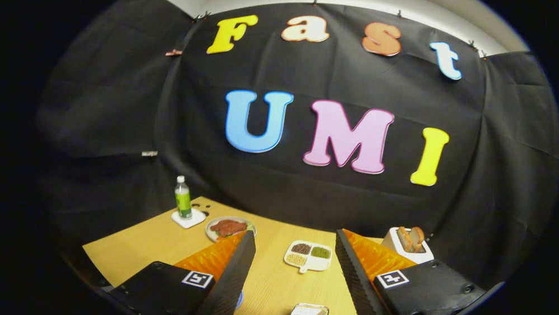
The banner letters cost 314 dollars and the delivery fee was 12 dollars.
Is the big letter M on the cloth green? No, it's pinkish purple
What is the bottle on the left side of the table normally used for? Holding a drink
Camera-to-wooden table at 273,287 range? [m] A rough figure will do. Just the number. 0.38
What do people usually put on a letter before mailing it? A postage stamp
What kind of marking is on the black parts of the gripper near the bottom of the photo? They have square black-and-white markers on them.
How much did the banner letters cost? The banner letters cost 314 dollars.
how far away is the green bottle at 182,197 from the camera in this shot
[m] A rough figure will do. Just the number. 0.67
